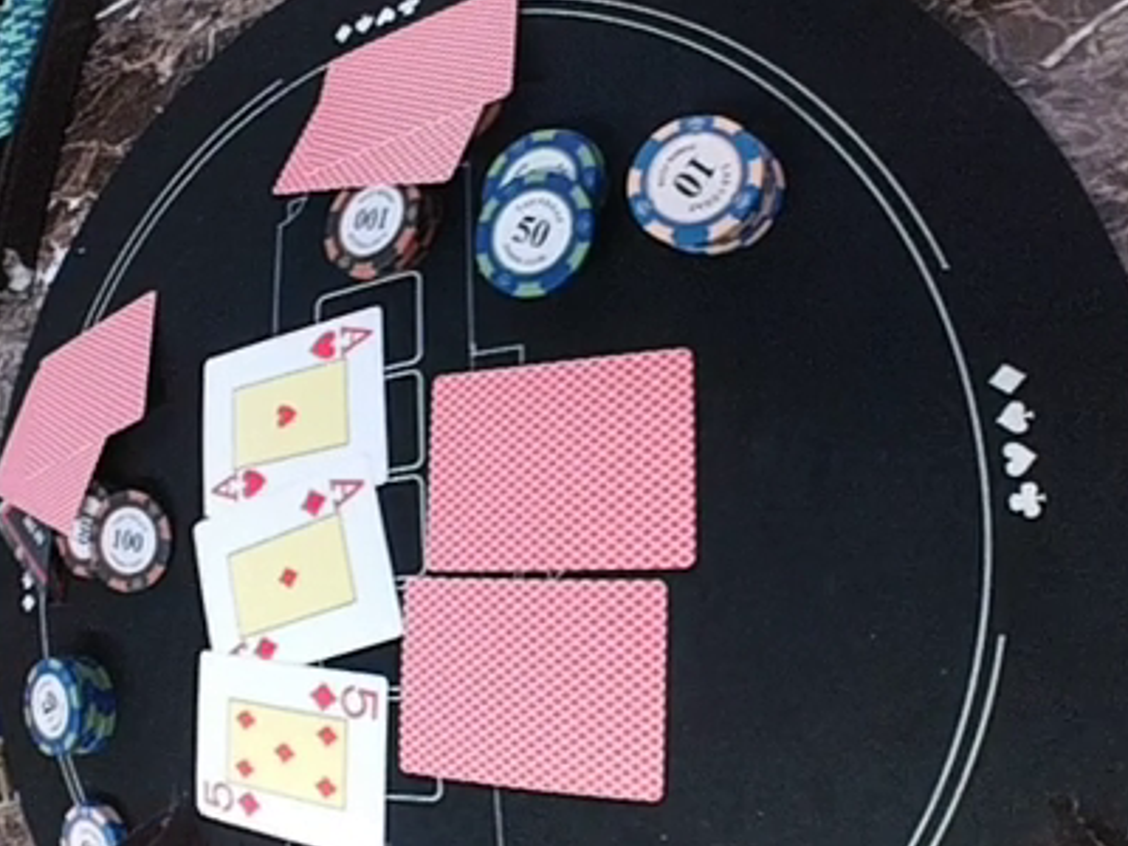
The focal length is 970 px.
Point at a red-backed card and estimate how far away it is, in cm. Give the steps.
Location: (528, 678)
Edges: (532, 792), (536, 583)
Span in the image = sqrt((536 - 532)^2 + (792 - 583)^2) = 209 px
Physical span: about 6.3 cm
Distance from the camera = focal length * physical span / span in the image = 970 * 6.3 / 209 = 29.2 cm
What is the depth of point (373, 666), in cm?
29.7
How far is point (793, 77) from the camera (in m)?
0.286
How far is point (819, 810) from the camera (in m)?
0.236
